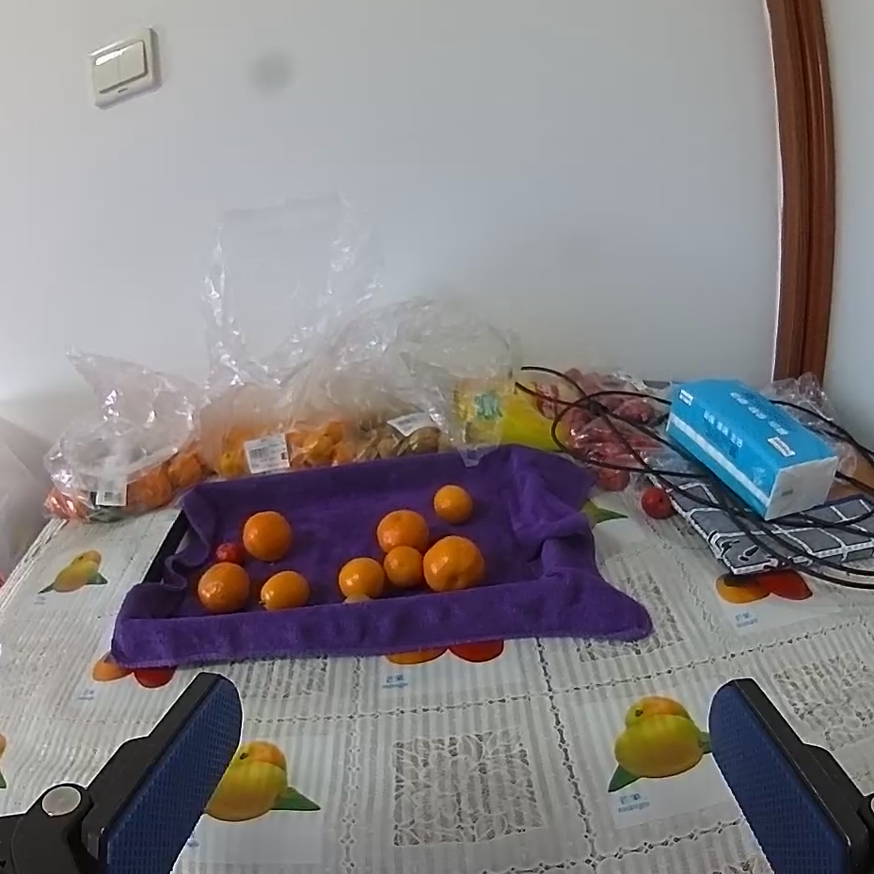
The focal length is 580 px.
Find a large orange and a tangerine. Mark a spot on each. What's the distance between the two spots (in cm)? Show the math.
Large orange: pixel (452, 567), depth ~ 40.9 cm
Tangerine: pixel (221, 584), depth ~ 41.2 cm
Gap across the image ~ 17.8 cm
Depth gap = 41.2 - 40.9 = 0.3 cm
Straight-line distance = sqrt(gap across the image**2 + depth gap**2) = sqrt(17.8**2 + 0.3**2) = 17.8 cm
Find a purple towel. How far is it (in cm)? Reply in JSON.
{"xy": [546, 589], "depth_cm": 38.0}
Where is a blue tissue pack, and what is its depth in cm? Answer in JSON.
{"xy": [749, 440], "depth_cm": 45.4}
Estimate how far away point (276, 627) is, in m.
0.374
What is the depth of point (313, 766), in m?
0.313
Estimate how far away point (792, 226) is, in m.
0.580
